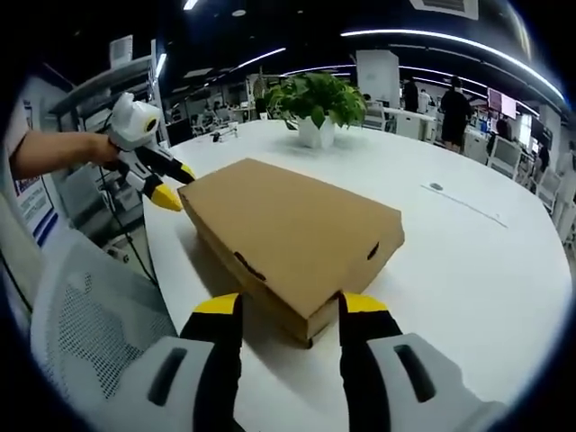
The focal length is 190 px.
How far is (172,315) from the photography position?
18.9cm

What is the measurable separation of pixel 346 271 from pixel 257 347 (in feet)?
0.431

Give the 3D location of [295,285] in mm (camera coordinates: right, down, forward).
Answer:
(4, 46, 113)

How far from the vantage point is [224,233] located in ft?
0.533

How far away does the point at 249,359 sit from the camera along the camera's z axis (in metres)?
0.149

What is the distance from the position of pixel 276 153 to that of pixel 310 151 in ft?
0.404

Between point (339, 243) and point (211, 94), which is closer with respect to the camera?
point (339, 243)

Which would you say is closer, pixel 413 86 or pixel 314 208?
pixel 314 208

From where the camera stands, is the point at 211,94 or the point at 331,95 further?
the point at 211,94

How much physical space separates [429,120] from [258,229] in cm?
326.6

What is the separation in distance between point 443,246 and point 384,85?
5.726 m

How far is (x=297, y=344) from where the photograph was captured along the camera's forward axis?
0.162m

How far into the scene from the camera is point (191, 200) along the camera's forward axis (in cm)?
23.1

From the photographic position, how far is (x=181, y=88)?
15.495 ft

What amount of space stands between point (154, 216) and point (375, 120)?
335.8cm

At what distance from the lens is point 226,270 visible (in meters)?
0.254

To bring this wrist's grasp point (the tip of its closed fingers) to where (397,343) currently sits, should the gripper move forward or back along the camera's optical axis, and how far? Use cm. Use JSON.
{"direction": "back", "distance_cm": 7.8}

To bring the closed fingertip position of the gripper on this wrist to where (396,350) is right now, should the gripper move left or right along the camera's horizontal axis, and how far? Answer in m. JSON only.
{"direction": "right", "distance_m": 0.029}

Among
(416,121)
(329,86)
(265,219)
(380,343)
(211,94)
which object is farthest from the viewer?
(211,94)

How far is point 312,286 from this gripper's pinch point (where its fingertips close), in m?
0.019

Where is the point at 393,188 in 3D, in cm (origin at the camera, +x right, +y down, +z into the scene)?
(24.9, -5.7, 39.8)

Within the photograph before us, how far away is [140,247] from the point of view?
1490mm

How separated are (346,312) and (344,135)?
0.925 meters

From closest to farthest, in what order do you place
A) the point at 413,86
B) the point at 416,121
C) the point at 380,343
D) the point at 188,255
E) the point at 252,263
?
the point at 380,343 → the point at 252,263 → the point at 188,255 → the point at 416,121 → the point at 413,86

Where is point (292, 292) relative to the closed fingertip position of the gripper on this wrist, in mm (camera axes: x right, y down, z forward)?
(-9, -6, -19)

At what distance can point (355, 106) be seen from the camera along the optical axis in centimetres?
55.9

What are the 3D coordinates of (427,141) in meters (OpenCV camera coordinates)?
(2.343, -1.204, 2.418)
